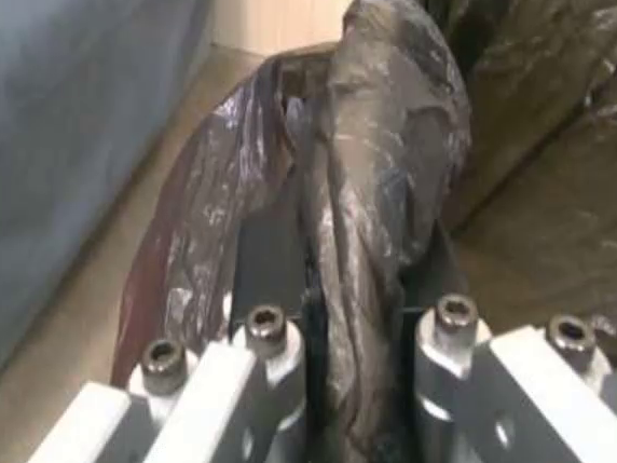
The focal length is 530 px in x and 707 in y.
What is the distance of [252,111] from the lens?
17.9 cm

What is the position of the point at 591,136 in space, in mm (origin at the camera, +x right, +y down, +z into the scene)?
(114, -29, 217)

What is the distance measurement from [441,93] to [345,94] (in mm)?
28

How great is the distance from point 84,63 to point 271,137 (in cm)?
40.4

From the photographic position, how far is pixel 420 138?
125mm

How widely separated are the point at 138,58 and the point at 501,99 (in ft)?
1.610

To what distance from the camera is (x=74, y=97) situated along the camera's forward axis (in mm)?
495

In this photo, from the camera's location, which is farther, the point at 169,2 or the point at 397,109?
the point at 169,2

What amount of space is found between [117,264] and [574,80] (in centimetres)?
59.0

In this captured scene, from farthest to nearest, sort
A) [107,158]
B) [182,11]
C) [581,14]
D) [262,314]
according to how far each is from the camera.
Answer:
[182,11] > [107,158] > [581,14] > [262,314]

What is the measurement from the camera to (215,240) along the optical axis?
0.529 ft

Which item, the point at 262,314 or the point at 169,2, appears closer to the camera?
the point at 262,314

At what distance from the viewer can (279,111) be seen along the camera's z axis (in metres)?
0.175

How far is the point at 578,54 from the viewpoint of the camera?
211 mm

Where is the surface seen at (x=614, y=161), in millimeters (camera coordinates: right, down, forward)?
(122, -21, 215)

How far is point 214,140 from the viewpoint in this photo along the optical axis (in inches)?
7.03

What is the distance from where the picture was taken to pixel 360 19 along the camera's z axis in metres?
0.146

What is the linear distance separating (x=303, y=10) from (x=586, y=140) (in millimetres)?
784

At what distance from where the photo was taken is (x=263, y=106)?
7.01 inches

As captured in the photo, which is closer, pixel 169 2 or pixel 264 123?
pixel 264 123

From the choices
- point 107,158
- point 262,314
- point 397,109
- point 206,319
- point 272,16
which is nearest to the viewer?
point 262,314

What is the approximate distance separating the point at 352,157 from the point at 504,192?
0.135 m

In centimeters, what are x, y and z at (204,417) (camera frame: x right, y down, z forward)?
(-1.6, 2.1, 7.9)
